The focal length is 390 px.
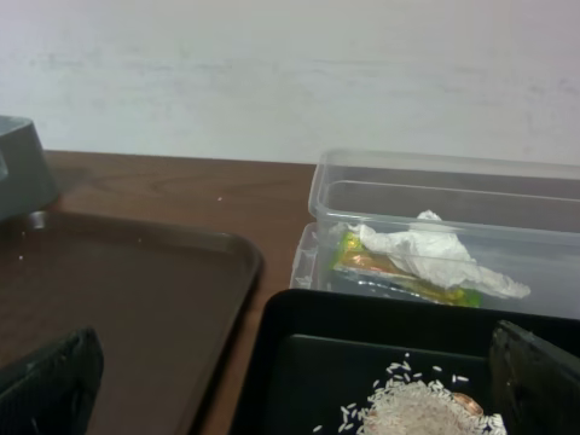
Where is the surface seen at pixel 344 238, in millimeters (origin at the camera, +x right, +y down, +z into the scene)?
(51, 19, 363)

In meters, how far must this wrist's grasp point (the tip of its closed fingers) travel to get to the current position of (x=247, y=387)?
0.166

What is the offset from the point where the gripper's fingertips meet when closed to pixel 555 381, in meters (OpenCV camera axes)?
(0.048, -0.005, -0.025)

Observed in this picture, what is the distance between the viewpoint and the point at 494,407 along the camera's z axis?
264 mm

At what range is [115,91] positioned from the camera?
1.945 ft

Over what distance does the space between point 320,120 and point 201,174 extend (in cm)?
19.6

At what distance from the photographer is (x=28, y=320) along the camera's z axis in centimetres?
32.2

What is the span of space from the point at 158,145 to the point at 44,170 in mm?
185

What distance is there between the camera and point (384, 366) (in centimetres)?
29.1

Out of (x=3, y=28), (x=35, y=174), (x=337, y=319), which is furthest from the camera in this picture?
(x=3, y=28)

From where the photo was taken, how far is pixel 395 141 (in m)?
0.591

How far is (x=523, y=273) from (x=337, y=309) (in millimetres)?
188

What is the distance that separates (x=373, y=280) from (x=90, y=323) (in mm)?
244

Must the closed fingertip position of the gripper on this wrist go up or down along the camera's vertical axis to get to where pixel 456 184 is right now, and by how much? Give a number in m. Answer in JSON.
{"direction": "up", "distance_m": 0.067}

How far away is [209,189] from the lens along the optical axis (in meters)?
0.539

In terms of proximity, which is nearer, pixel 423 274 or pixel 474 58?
pixel 423 274

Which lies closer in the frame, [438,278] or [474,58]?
[438,278]

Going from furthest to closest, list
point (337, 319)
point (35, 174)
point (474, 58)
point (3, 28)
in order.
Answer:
point (3, 28) → point (474, 58) → point (35, 174) → point (337, 319)

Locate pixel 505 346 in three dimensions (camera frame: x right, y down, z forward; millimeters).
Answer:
(47, 28, 86)

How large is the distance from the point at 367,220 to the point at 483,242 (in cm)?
9.7

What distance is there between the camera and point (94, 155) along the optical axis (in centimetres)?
63.9

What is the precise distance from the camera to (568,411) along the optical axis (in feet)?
0.215

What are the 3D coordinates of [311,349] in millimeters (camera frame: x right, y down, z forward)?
(16, 103, 304)

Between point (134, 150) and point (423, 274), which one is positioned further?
point (134, 150)

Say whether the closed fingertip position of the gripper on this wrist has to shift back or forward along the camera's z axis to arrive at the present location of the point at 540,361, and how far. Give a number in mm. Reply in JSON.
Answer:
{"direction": "back", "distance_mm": 21}

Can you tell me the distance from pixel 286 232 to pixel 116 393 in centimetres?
23.9

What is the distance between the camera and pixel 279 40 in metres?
0.536
